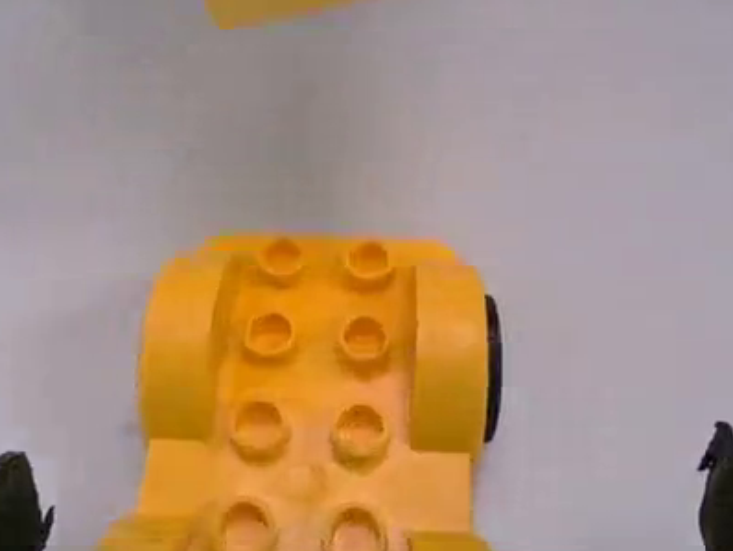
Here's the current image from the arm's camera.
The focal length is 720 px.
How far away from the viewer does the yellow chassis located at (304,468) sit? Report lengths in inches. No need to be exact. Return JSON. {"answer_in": 4}
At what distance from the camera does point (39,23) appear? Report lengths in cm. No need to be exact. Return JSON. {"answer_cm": 21}
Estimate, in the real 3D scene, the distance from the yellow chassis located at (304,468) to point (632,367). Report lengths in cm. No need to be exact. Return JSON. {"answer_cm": 8}
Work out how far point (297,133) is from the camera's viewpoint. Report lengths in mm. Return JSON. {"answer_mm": 186}
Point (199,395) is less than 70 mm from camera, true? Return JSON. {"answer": false}
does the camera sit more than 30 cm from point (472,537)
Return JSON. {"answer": false}
